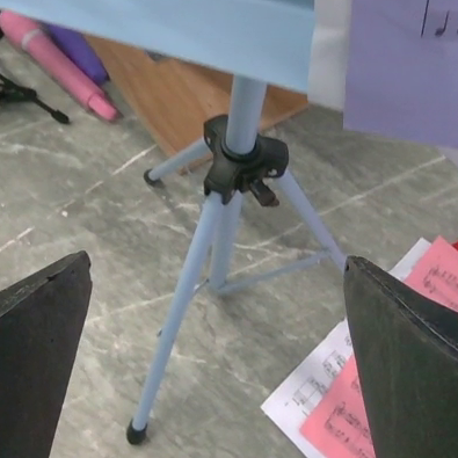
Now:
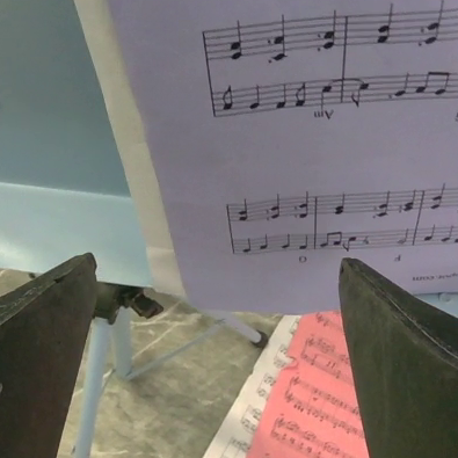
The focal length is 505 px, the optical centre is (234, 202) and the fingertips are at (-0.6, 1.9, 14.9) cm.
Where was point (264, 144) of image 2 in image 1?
out of view
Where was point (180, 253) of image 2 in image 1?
[355, 31]
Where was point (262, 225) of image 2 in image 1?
out of view
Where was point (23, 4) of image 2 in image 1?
out of view
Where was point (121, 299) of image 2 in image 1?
[239, 180]
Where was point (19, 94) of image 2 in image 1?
out of view
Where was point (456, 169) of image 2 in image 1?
out of view
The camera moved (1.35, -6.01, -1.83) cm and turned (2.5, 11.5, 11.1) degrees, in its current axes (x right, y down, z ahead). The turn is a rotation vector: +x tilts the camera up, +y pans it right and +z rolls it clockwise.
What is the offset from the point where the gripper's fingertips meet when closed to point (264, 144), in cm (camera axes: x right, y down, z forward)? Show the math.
In image 1: out of view, so can't triangulate
Depth by eye ≈ 13.1 cm
Right of the camera = (x − centre x) × depth ÷ focal length = (264 − 234) × 13.1 ÷ 505 = 0.8 cm
Down from the camera = (y − centre y) × depth ÷ focal length = (144 − 202) × 13.1 ÷ 505 = -1.5 cm
Offset = (right, down, depth) − fingertips = (0.8, -1.5, 13.1) − (-0.6, 1.9, 14.9) = (1.4, -3.4, -1.8) cm
Is that point where the fingertips would close? no
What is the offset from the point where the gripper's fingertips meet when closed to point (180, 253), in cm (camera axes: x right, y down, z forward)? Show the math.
In image 1: (355, 31)
Lens distortion: small
With the camera's turn undone = (355, 31) rotated by (-2.5, -11.5, -11.1) degrees = (220, 49)
Parallax in y = 49 − 253 = -204 px
Pixels from centre = 49 − 202 = -153 px
Depth = (focal length × move down − pixels from centre × move ahead) ÷ parallax = (505 × (-6.01) − (-153) × (-1.83)) ÷ (-204) = (-3035.05 − 279.99) ÷ (-204) = -3315.04 ÷ (-204) = 16.3 cm
Right of the camera = (x − centre x) × depth ÷ focal length = (180 − 234) × 16.3 ÷ 505 = -1.7 cm
Down from the camera = (y − centre y) × depth ÷ focal length = (253 − 202) × 16.3 ÷ 505 = 1.6 cm
Offset = (right, down, depth) − fingertips = (-1.7, 1.6, 16.3) − (-0.6, 1.9, 14.9) = (-1.1, -0.3, 1.4) cm
Is that point where the fingertips would close? maybe
